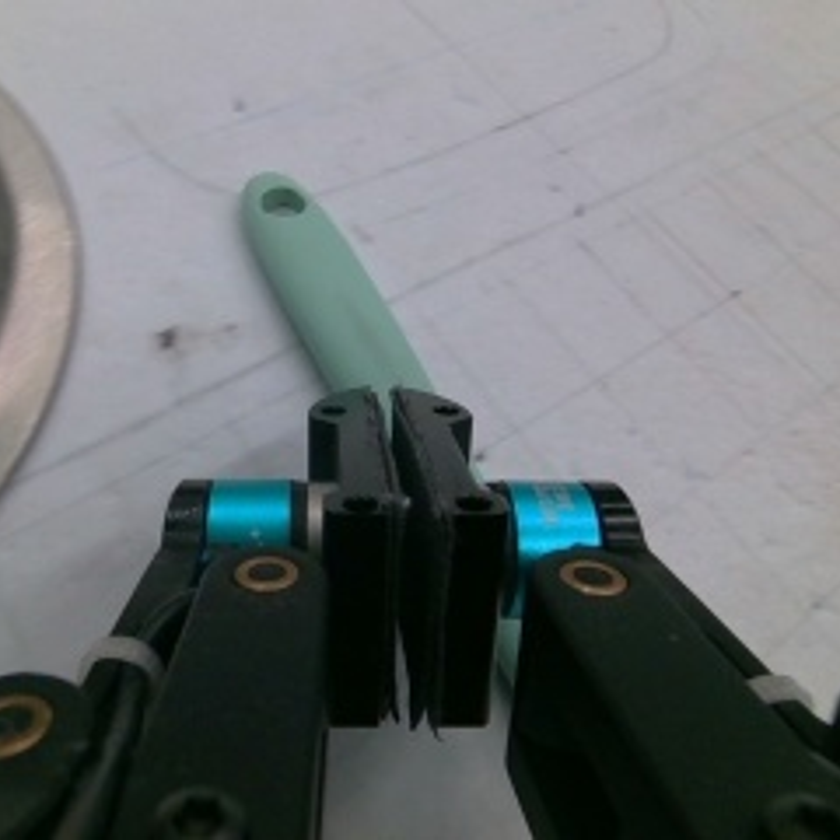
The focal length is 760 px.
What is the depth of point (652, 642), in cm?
6.1
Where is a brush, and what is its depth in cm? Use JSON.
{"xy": [337, 316], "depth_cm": 12.4}
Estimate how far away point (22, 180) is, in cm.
13.2
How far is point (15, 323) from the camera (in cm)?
11.7
